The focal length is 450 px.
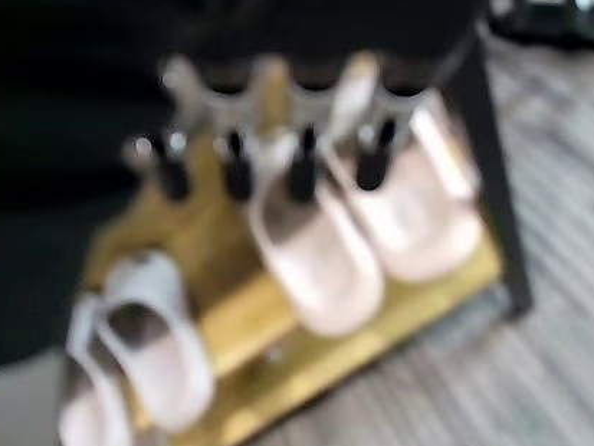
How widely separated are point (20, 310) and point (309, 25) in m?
0.070

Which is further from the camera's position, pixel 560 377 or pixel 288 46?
pixel 560 377

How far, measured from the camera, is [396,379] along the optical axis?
66.0 centimetres

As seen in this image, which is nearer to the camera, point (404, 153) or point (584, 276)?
point (404, 153)

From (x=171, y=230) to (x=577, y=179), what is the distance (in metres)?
0.578

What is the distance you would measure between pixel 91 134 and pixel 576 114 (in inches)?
32.35

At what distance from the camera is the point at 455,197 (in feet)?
1.145

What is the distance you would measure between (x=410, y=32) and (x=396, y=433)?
641 mm

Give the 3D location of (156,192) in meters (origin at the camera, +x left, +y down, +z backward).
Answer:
(0.167, -0.036, -0.540)

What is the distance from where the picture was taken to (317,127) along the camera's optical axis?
14.8 cm

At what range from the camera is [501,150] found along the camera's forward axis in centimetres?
30.8

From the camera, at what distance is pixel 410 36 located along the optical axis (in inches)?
3.55

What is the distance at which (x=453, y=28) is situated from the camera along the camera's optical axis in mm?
91

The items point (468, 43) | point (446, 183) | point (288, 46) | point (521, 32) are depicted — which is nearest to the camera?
point (288, 46)

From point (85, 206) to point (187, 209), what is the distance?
0.500 metres

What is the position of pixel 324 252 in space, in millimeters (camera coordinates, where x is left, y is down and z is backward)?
(-24, 26, -393)

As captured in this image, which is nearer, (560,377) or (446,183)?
(446,183)

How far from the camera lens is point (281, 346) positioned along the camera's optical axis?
0.650 meters

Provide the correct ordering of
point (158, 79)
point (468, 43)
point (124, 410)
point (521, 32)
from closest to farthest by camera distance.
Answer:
1. point (158, 79)
2. point (468, 43)
3. point (124, 410)
4. point (521, 32)

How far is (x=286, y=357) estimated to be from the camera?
638 mm

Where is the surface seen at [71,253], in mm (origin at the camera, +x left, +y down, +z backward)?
(37, 5, -73)

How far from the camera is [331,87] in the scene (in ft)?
0.429

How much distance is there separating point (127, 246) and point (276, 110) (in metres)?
0.250
